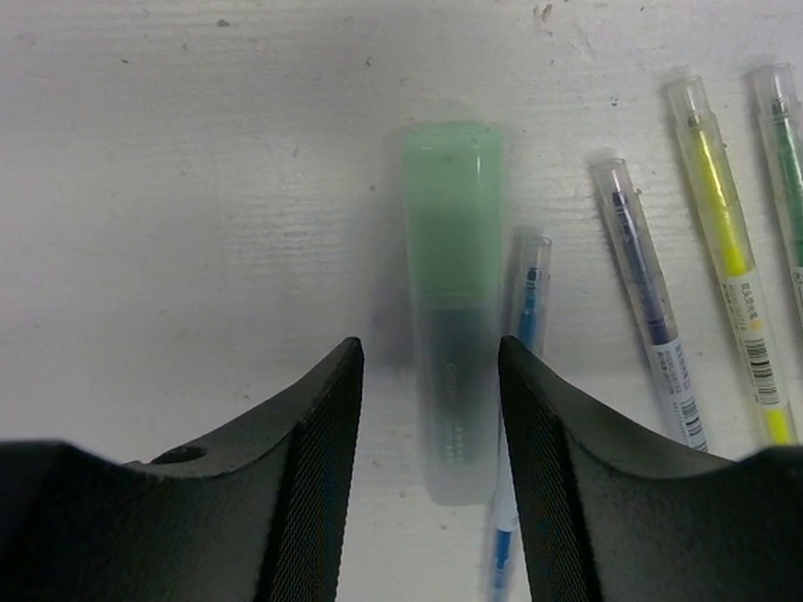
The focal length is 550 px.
For the green highlighter at <451, 159>, the width is 2.2 cm.
Depth comparison of the green highlighter at <451, 159> and the blue pen at <532, 278>: the farther is the blue pen.
A straight line from the yellow pen at <713, 188> to the blue pen at <532, 278> would be 5.2 cm long.
